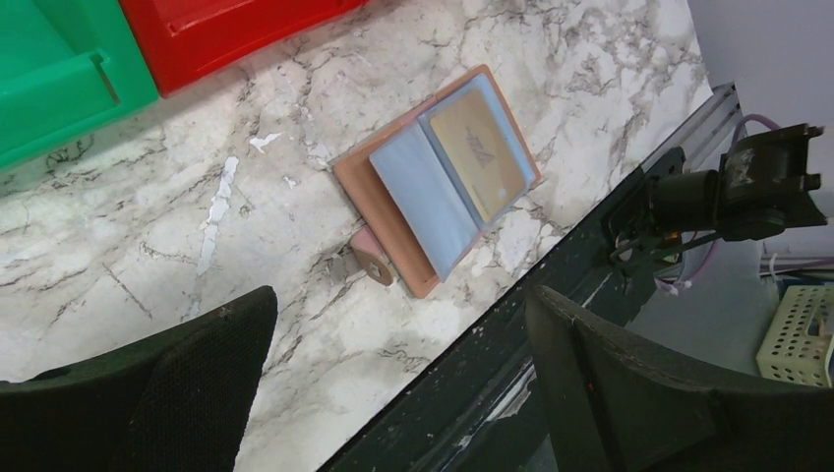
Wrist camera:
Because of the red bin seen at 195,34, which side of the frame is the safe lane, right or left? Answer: Right.
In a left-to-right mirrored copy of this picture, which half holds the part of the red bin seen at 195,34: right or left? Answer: Right.
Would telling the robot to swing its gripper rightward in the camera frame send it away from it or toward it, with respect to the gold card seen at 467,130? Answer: Toward it.
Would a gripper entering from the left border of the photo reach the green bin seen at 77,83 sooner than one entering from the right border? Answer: Yes.
